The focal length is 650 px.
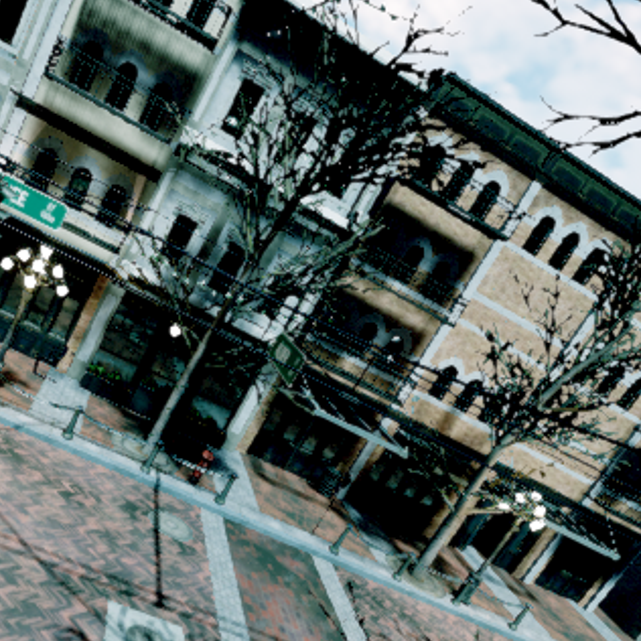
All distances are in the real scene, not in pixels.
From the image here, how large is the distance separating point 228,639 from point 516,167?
15.3 metres

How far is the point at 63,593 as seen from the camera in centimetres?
908

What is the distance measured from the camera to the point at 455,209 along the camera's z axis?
1992cm

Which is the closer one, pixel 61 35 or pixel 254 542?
pixel 254 542

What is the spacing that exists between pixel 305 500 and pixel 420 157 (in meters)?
10.6

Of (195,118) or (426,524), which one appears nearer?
(195,118)

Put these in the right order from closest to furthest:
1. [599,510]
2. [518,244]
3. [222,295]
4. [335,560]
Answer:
1. [335,560]
2. [222,295]
3. [518,244]
4. [599,510]

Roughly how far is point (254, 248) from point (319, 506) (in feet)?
26.8

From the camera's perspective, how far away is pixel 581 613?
23625mm

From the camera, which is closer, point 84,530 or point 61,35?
point 84,530

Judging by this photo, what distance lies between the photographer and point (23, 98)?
1622cm

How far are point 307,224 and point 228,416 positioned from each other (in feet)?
20.8

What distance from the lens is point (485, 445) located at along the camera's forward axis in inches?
865

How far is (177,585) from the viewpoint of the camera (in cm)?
1108

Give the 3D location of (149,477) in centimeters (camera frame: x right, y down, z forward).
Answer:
(-400, 367, 1435)

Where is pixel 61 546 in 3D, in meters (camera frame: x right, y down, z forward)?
(-4.43, 3.87, 10.18)

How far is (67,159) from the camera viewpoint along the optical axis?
55.9 feet

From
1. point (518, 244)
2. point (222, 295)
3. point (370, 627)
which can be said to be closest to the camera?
point (370, 627)

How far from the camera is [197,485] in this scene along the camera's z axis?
15.5 m

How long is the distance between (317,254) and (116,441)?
6.59m

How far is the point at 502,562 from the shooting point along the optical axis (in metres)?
23.5

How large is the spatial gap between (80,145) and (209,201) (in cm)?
369

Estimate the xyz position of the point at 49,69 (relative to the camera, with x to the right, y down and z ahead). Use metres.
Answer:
(-6.67, -6.03, 15.99)
